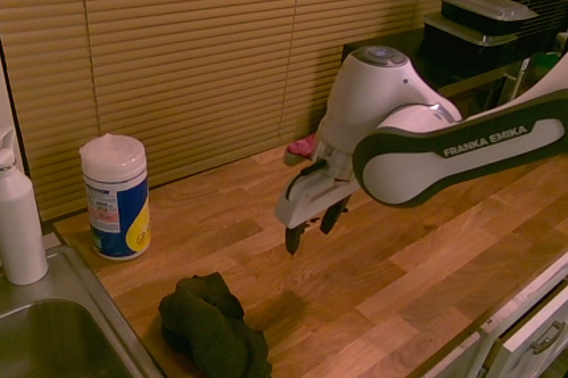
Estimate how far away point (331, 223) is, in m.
0.898
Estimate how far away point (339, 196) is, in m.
0.806
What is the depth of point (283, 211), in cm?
75.3
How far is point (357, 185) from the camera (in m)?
0.829
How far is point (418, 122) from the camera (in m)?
0.614
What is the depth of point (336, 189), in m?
0.780
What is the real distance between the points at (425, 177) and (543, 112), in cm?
13.1
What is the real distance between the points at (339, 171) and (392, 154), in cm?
15.7
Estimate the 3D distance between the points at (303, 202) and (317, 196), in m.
0.038
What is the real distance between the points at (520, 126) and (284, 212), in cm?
33.8
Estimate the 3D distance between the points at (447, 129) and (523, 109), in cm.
7.5
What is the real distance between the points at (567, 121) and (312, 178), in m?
0.325
